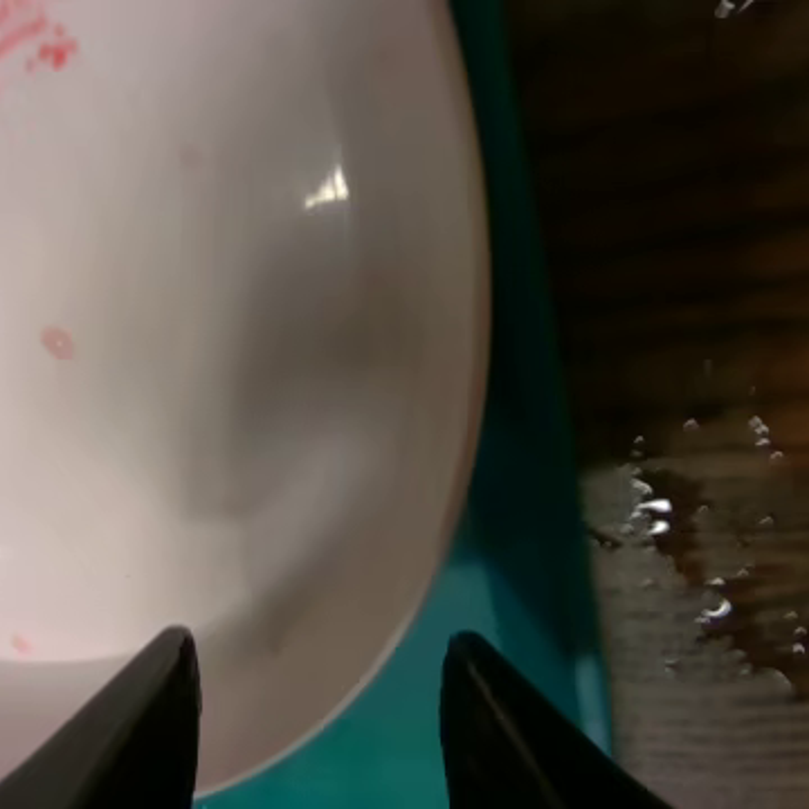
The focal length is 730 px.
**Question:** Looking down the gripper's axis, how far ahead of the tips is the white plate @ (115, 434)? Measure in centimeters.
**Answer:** Roughly 3.0cm.

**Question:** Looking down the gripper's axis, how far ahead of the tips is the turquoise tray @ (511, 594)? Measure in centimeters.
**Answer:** Roughly 1.7cm.

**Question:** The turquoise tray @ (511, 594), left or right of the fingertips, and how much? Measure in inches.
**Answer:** Estimate: 1.2in to the right.

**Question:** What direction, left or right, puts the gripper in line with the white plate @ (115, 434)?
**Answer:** Should be left.

